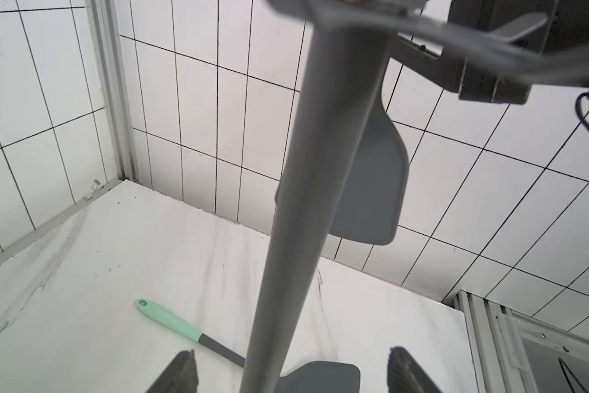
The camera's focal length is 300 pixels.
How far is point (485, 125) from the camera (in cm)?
39.5
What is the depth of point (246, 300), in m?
0.45
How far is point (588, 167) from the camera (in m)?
0.38
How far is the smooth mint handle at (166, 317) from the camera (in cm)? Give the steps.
True size ≈ 10.3 cm
Endpoints: (135, 301), (200, 336)
Size in pixels = sqrt((200 - 135)^2 + (336 - 301)^2) = 74 px
Distance = focal length * true size / size in pixels = 300 * 10.3 / 74 = 41.8 cm
